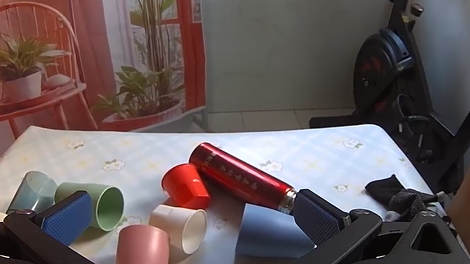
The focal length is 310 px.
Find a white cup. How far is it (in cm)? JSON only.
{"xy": [185, 227], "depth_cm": 39.8}
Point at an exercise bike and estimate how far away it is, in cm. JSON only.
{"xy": [410, 115], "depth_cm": 79.0}
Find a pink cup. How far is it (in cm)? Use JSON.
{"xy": [142, 253], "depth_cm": 35.1}
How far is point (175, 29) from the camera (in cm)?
113.8
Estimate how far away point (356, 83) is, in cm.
136.2
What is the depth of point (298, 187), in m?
0.512
